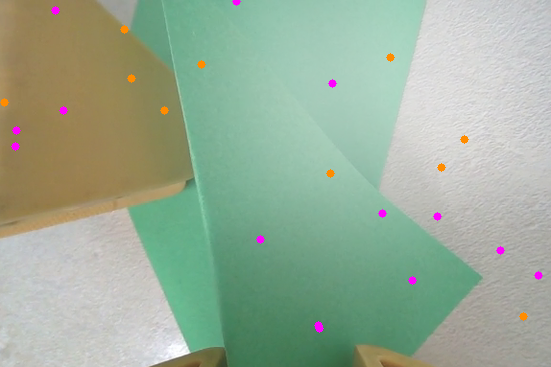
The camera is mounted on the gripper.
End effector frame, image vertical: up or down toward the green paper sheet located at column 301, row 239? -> up
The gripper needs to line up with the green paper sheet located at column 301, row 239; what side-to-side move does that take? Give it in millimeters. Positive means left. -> -2
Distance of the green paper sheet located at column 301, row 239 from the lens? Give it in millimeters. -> 79
